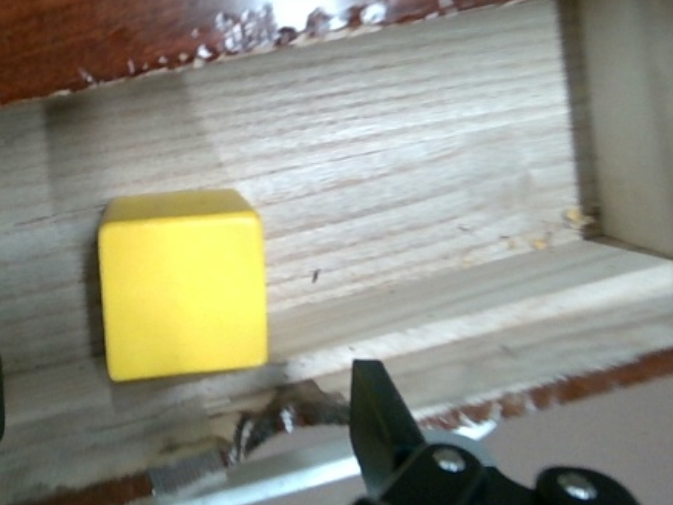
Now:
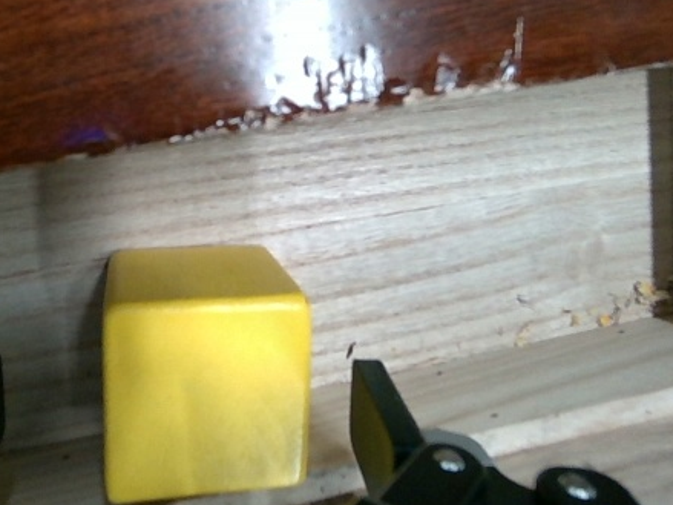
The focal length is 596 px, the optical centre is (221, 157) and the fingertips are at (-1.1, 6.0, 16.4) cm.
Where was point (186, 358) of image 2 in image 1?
[164, 263]
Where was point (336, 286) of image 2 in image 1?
[299, 221]
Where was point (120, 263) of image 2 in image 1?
[115, 204]
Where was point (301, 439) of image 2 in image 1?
[260, 329]
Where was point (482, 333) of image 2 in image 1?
[430, 258]
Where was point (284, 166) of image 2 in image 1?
[248, 122]
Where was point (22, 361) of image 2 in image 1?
[42, 292]
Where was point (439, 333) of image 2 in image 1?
[392, 259]
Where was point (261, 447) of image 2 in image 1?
[228, 335]
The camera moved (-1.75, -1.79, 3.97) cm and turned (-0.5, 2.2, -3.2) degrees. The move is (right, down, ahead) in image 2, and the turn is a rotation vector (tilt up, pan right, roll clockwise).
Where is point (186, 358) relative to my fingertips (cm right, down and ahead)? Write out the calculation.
Same point in image 1: (164, 263)
Lens distortion: small
Without the rotation = (164, 263) rotated by (0.5, -2.2, 3.2) degrees = (135, 254)
Disparity in y = 254 - 358 = -104 px
Pixels from centre = 254 - 157 = 97 px
Depth = (focal length × move down - pixels from centre × move ahead) / disparity = (596 × (-1.79) - 97 × 3.97) / (-104) = (-1066.84 - 385.09) / (-104) = -1451.93 / (-104) = 14.0 cm
Right of the camera = (x - centre x) × depth / focal length = (186 - 221) × 14.0 / 596 = -0.8 cm
Down from the camera = (y - centre y) × depth / focal length = (358 - 157) × 14.0 / 596 = 4.7 cm
From the fingertips = (right, down, depth) - fingertips = (-0.8, 4.7, 14.0) - (-1.1, 6.0, 16.4) = (0.3, -1.3, -2.4) cm
Between the fingers? maybe
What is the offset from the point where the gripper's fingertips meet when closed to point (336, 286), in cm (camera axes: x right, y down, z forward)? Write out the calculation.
Same point in image 1: (299, 221)
Lens distortion: small
Without the rotation = (299, 221) rotated by (0.5, -2.2, 3.2) degrees = (272, 219)
Disparity in y = 219 - 286 = -67 px
Pixels from centre = 219 - 157 = 62 px
Depth = (focal length × move down - pixels from centre × move ahead) / disparity = (596 × (-1.79) - 62 × 3.97) / (-67) = (-1066.84 - 246.14) / (-67) = -1312.98 / (-67) = 19.6 cm
Right of the camera = (x - centre x) × depth / focal length = (336 - 221) × 19.6 / 596 = 3.8 cm
Down from the camera = (y - centre y) × depth / focal length = (286 - 157) × 19.6 / 596 = 4.2 cm
From the fingertips = (right, down, depth) - fingertips = (3.8, 4.2, 19.6) - (-1.1, 6.0, 16.4) = (4.9, -1.8, 3.2) cm
Between the fingers? no
